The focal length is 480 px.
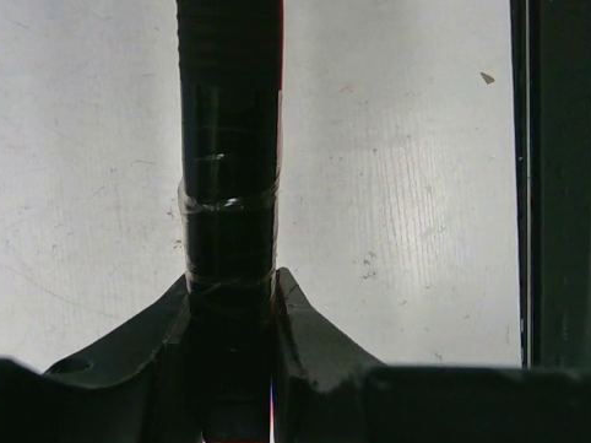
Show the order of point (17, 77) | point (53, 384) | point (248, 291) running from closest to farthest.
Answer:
point (53, 384) < point (248, 291) < point (17, 77)

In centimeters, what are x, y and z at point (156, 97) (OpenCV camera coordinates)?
(-10.9, -9.7, 37.1)

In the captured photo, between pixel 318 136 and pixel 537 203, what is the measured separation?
17.7 centimetres

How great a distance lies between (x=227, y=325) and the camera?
10.2cm

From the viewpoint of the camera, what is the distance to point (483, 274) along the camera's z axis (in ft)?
1.282

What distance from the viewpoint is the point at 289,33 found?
368 millimetres

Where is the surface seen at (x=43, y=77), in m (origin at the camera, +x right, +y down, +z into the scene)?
(-0.201, -0.114, 0.367)

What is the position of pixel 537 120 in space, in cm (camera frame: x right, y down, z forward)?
(18.3, -7.6, 37.8)

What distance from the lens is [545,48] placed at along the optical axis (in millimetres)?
372

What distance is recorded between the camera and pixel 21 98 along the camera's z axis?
36.8 centimetres

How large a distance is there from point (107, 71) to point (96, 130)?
0.154 ft

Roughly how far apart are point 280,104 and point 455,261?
0.326 m

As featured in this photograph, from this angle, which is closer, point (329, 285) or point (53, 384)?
point (53, 384)

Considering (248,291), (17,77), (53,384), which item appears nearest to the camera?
(53,384)

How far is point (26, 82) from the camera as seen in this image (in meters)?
0.367

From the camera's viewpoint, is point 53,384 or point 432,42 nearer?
point 53,384

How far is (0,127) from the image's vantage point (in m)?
0.370

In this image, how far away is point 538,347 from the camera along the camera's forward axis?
1.303ft

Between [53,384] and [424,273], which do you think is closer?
[53,384]

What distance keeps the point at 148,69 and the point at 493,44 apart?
26.3cm

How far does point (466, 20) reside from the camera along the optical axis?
14.55 inches

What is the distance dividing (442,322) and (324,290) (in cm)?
9.7
